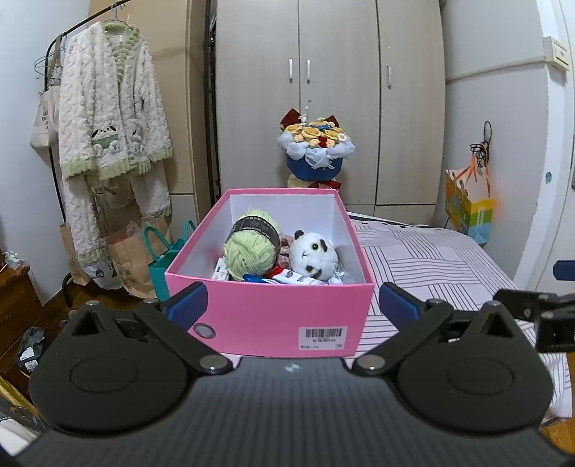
> the camera and point column 174, row 101 less than 200 centimetres apart? True or false?
True
> From the camera, how far is point column 497, row 246?
Around 73.9 centimetres
> Out of point column 343, row 31 and point column 106, row 283, which one is the farther away?
Point column 106, row 283
